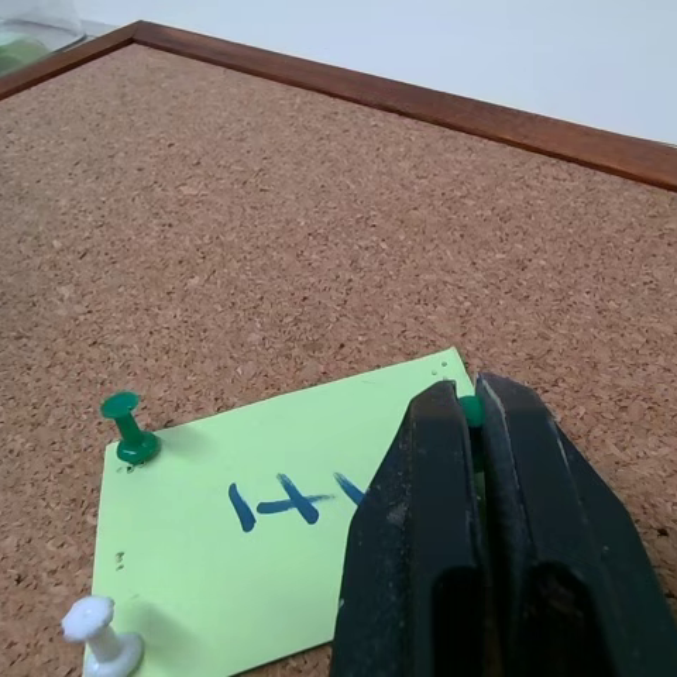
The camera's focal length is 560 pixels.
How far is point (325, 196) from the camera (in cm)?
16.6
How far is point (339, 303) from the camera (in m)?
0.135
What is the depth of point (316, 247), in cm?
15.0
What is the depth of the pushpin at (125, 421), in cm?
11.4
